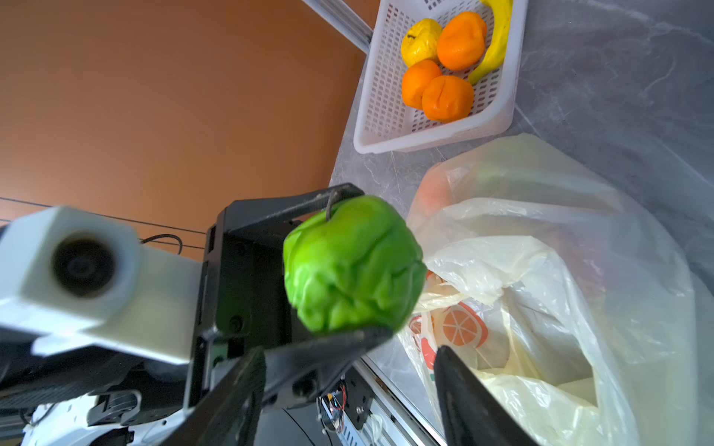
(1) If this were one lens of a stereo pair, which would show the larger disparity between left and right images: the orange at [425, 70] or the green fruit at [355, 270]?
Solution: the green fruit
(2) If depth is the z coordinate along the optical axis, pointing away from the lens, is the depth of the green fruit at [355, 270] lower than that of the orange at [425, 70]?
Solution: yes
